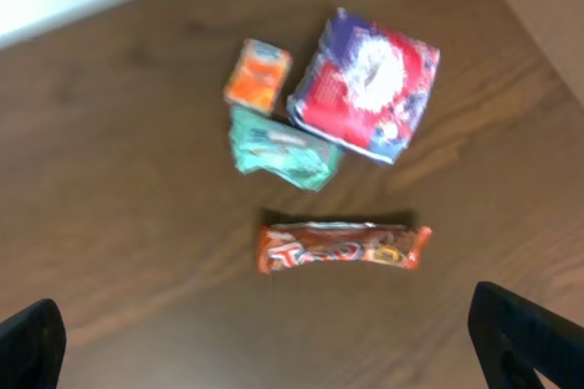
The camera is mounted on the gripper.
Measure the gap from the fingertips to the green packet near (275, 148). No need to be exact.
330 millimeters.

How far is the fingertip position from the small orange packet near (264, 64)? No need to be exact.
378 millimeters.

